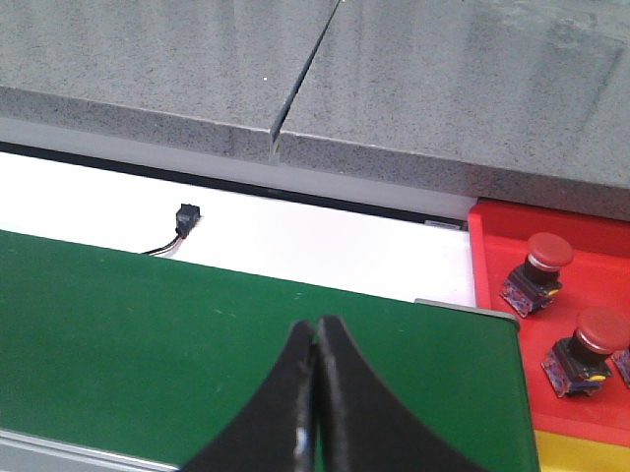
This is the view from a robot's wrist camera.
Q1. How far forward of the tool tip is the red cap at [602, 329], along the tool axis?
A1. 20.7 cm.

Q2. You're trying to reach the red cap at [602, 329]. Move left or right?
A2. Right.

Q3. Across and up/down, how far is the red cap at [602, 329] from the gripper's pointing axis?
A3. Right 20.5 cm / down 12.4 cm.

